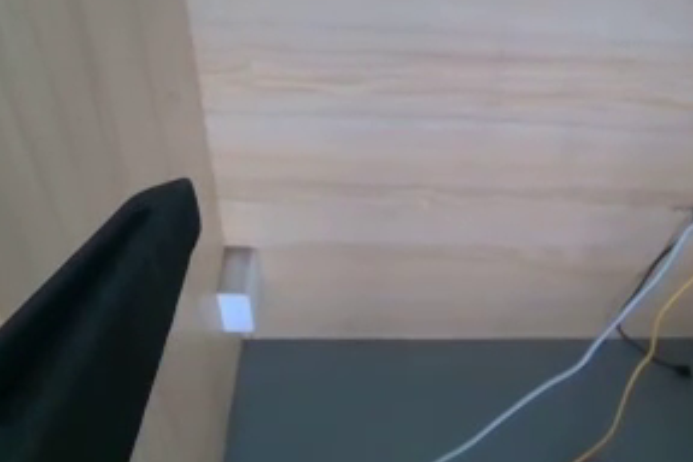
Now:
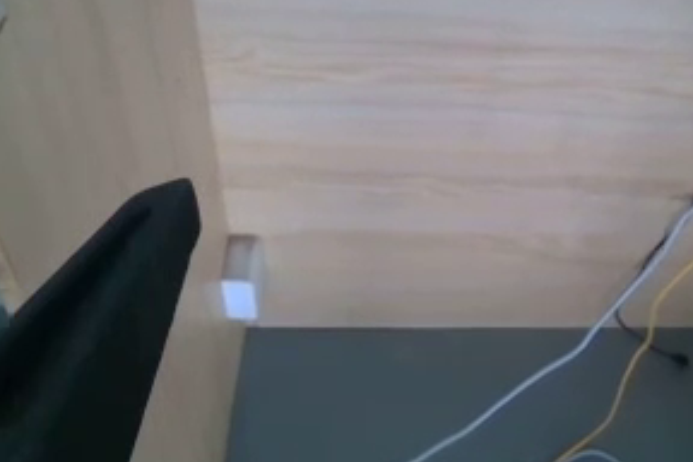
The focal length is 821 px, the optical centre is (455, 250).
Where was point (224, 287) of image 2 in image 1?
[220, 299]
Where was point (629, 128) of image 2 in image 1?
[631, 139]
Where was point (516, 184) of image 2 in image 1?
[516, 195]
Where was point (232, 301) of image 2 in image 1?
[227, 314]
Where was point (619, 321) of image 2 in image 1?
[621, 333]
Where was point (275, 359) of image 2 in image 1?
[273, 372]
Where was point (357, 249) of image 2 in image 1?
[355, 261]
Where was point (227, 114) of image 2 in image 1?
[223, 126]
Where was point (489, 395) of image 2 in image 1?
[490, 409]
